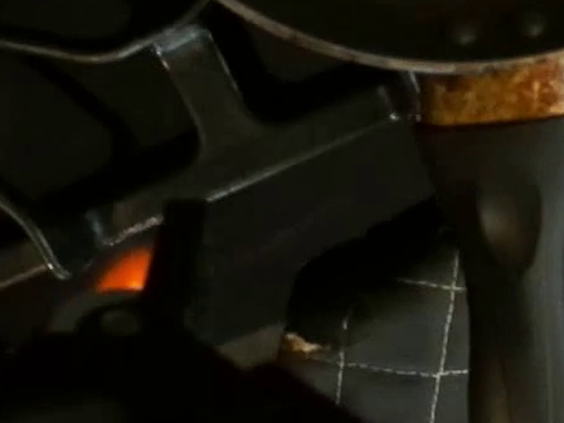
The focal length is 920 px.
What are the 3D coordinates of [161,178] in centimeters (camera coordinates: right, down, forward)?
(-4.2, -1.2, 32.0)

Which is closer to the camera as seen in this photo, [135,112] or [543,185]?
[543,185]

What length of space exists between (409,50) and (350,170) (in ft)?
0.40

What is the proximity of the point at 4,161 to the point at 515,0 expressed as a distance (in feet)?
0.70

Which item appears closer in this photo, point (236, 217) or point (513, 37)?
point (513, 37)

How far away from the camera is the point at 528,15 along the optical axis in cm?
22.7

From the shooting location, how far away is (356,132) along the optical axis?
304 millimetres

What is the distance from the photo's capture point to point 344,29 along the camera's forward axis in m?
0.23

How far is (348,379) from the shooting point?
33.6 cm

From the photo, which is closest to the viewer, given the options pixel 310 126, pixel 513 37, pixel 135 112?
pixel 513 37

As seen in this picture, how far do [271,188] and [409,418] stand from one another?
0.10 meters

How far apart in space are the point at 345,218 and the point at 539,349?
0.12m

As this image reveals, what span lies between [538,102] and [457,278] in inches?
4.21

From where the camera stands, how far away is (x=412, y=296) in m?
0.33

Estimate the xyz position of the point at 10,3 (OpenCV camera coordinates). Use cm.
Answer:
(-9.9, -7.6, 33.3)

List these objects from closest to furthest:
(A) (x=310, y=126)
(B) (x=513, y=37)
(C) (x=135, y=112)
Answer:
1. (B) (x=513, y=37)
2. (A) (x=310, y=126)
3. (C) (x=135, y=112)

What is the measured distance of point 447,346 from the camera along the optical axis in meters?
0.33

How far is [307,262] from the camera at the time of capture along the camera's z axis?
14.12 inches

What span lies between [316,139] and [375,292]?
62 millimetres

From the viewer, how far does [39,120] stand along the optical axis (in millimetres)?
349

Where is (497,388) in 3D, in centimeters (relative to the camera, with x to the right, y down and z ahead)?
(5.7, 4.6, 24.7)

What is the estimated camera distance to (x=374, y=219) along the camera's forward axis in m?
0.35
